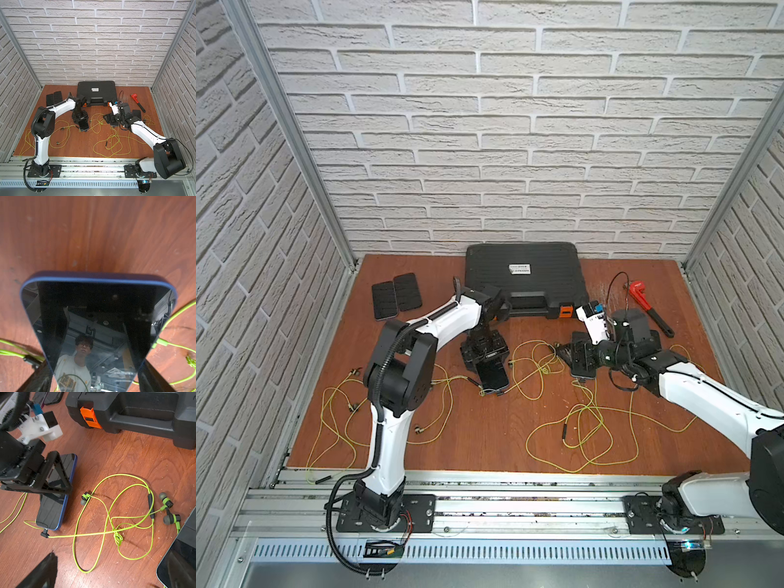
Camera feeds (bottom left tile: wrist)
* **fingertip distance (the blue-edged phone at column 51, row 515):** 211 millimeters.
